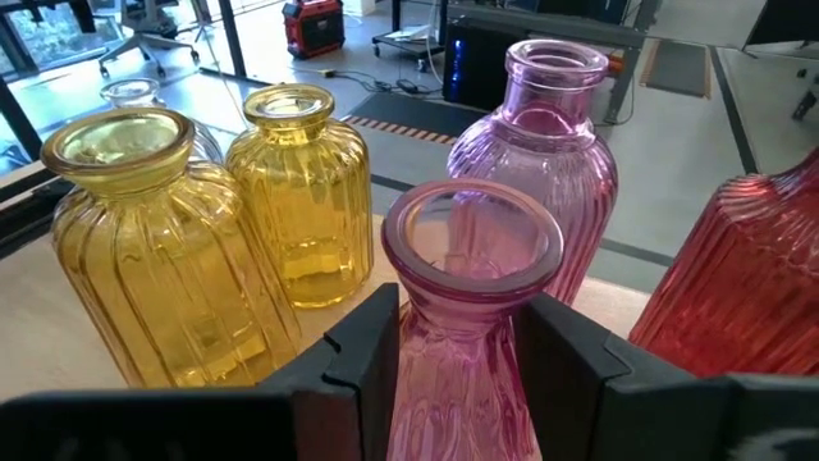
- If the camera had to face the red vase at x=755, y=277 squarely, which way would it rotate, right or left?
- right
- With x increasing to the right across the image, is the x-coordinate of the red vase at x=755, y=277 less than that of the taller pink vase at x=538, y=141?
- no
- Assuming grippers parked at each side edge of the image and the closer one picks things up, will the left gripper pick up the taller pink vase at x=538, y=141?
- no
